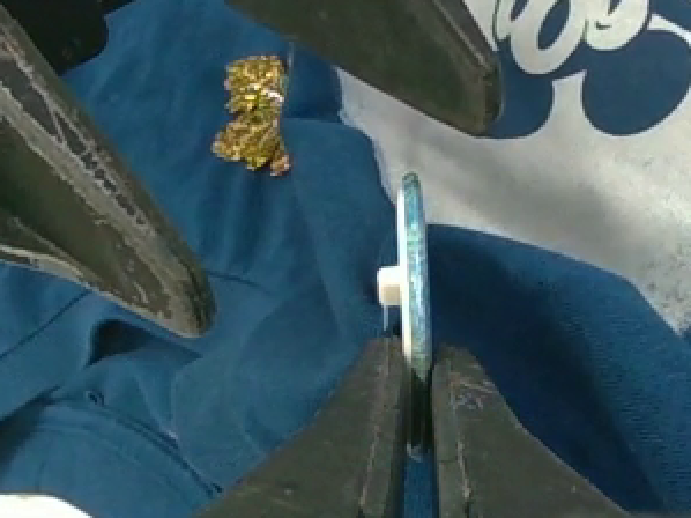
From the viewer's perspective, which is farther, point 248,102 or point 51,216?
point 248,102

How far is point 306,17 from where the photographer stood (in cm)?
18.3

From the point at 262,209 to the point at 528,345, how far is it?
0.316 ft

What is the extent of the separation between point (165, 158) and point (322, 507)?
0.222 metres

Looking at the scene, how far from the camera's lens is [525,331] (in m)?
0.198

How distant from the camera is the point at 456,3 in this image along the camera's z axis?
157 millimetres

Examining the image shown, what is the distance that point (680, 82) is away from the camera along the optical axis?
0.686ft

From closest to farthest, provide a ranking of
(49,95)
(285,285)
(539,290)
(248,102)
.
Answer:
(49,95)
(539,290)
(285,285)
(248,102)

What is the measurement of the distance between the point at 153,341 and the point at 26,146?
0.443 ft

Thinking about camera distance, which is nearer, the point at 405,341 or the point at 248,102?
the point at 405,341

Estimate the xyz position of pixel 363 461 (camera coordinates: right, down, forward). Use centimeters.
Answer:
(0.2, 2.0, 9.9)

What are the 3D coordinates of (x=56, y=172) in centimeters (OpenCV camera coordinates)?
(-3.8, -1.2, 13.6)

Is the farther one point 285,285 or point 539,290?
point 285,285

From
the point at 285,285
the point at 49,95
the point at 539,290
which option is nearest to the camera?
the point at 49,95

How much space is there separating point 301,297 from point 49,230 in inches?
3.64

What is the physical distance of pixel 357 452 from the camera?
0.100 meters

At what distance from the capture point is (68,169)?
0.133 metres

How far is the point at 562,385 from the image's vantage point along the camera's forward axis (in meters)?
0.190

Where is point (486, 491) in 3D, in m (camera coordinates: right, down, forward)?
(0.013, 0.021, 0.088)

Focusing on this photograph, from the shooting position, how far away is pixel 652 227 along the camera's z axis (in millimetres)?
201

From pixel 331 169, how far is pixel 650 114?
73 millimetres

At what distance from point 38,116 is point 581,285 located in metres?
0.106

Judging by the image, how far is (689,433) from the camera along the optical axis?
0.169 m
